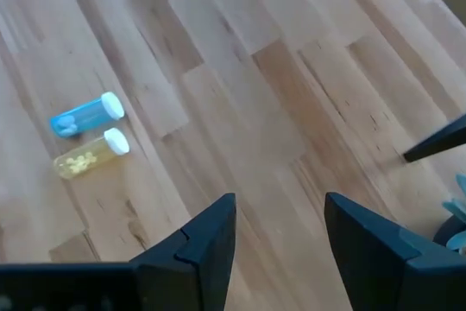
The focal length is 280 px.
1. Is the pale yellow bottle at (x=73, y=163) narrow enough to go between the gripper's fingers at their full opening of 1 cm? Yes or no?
no
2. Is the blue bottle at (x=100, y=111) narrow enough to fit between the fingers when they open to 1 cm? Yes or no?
no
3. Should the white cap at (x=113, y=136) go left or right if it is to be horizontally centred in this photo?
right
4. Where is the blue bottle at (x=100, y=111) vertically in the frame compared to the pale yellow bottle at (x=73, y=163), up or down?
up
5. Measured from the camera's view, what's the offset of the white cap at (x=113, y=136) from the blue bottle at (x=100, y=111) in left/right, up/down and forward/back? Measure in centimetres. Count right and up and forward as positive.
1.7, -2.5, -0.8
